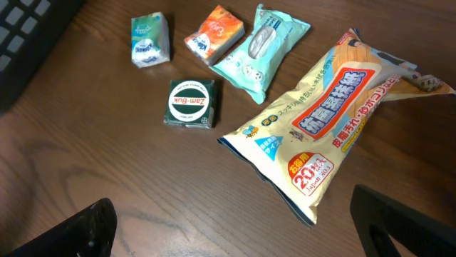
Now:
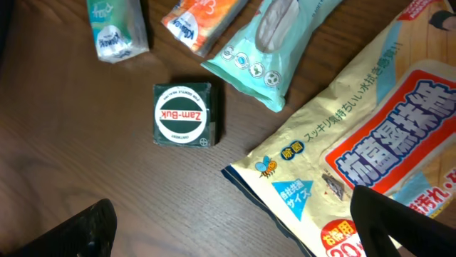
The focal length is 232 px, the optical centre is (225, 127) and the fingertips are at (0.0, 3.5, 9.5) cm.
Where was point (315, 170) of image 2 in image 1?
[285, 130]
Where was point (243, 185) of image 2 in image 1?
[232, 148]
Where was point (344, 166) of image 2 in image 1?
[304, 124]
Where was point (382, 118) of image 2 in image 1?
[326, 96]
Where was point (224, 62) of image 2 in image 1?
[226, 65]
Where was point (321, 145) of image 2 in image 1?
[289, 116]
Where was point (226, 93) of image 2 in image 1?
[224, 93]
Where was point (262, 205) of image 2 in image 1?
[246, 161]
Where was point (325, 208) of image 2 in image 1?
[291, 149]
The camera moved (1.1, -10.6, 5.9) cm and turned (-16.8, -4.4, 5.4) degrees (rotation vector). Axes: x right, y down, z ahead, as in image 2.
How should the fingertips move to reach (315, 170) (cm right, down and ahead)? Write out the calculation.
In image 1: (285, 130)
Lens distortion: small
With the camera's turn undone = (285, 130) rotated by (16.8, 4.4, -5.4) degrees = (304, 52)
Shift in y = 52 − 170 = -118 px
Pixels from centre = 52 − 127 = -75 px
Depth = (focal length × move down − pixels from centre × move ahead) / shift = (232 × (-10.6) − (-75) × 5.9) / (-118) = (-2459.2 − (-442.5)) / (-118) = -2016.7 / (-118) = 17.1 cm
Right of the camera = (x − centre x) × depth / focal length = (315 − 225) × 17.1 / 232 = 6.6 cm
Down from the camera = (y − centre y) × depth / focal length = (170 − 127) × 17.1 / 232 = 3.2 cm
Offset = (right, down, depth) − fingertips = (6.6, 3.2, 17.1) − (0.0, 3.5, 9.5) = (6.6, -0.3, 7.6) cm
Between the fingers? no
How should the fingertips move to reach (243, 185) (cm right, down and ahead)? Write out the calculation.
In image 1: (232, 148)
Lens distortion: small
With the camera's turn undone = (232, 148) rotated by (16.8, 4.4, -5.4) degrees = (249, 78)
Shift in y = 78 − 185 = -107 px
Pixels from centre = 78 − 127 = -49 px
Depth = (focal length × move down − pixels from centre × move ahead) / shift = (232 × (-10.6) − (-49) × 5.9) / (-107) = (-2459.2 − (-289.1)) / (-107) = -2170.1 / (-107) = 20.3 cm
Right of the camera = (x − centre x) × depth / focal length = (243 − 225) × 20.3 / 232 = 1.6 cm
Down from the camera = (y − centre y) × depth / focal length = (185 − 127) × 20.3 / 232 = 5.1 cm
Offset = (right, down, depth) − fingertips = (1.6, 5.1, 20.3) − (0.0, 3.5, 9.5) = (1.6, 1.6, 10.8) cm
Between the fingers? no
